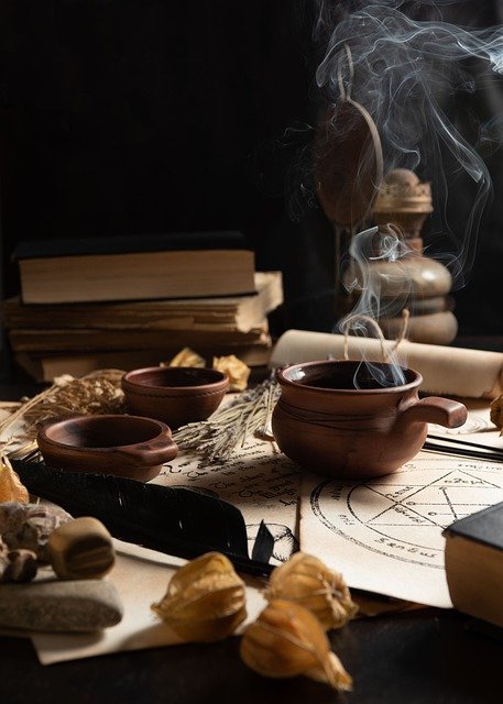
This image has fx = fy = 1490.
At its longest, the dark book cover at pixel (131, 243) measures roughly 21.4 cm.
A gripper closing on the dried physalis husk at pixel (292, 646) needs an opening of about 3.5 cm.
From the camera's viewpoint, the farther of the dark book cover at pixel (131, 243) and the small clay bowl at pixel (108, 446) is the dark book cover.
Looking at the old hardcover book at pixel (129, 340) and the small clay bowl at pixel (108, 446), the one that is larger in reality is the old hardcover book.
The camera sees the steaming clay cup at pixel (356, 417) at a depth of 92.6 cm.
The old hardcover book at pixel (129, 340) has a depth from the camera of 133.7 cm.
Between the dried physalis husk at pixel (292, 646) and the steaming clay cup at pixel (356, 417), the physically larger object is the steaming clay cup.
